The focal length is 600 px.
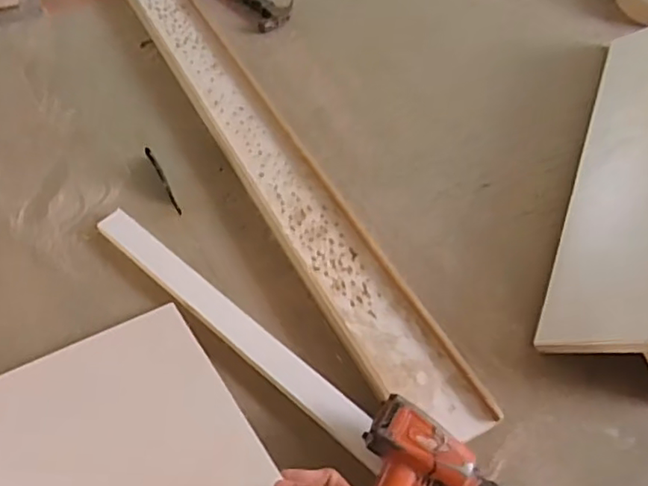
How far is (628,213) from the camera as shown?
84.9 centimetres

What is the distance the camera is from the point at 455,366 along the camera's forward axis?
2.450 feet

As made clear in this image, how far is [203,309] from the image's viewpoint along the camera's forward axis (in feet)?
2.560

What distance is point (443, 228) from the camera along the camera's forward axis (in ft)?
2.953

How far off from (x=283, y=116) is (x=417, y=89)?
0.844ft

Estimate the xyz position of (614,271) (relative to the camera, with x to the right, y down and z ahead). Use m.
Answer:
(0.374, 0.037, 0.794)

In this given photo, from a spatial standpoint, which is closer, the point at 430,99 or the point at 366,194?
the point at 366,194

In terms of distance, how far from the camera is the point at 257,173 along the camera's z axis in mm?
936

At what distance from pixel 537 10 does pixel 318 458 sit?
102.8cm

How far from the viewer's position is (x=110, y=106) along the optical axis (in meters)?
1.036

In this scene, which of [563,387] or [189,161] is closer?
[563,387]

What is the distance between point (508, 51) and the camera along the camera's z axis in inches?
46.14

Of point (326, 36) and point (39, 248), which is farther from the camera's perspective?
point (326, 36)

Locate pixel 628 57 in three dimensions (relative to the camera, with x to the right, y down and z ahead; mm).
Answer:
(543, -332, 1110)

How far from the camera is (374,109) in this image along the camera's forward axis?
107.2cm

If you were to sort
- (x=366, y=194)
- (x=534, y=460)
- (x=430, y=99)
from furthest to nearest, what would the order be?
1. (x=430, y=99)
2. (x=366, y=194)
3. (x=534, y=460)

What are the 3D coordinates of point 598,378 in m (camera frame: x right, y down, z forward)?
(0.335, 0.166, 0.749)

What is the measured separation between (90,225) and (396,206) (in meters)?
0.466

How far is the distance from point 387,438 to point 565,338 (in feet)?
0.955

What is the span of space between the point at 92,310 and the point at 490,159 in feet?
2.155

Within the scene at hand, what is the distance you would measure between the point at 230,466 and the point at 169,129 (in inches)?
24.76

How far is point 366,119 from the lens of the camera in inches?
41.58

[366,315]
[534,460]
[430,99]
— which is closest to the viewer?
[534,460]
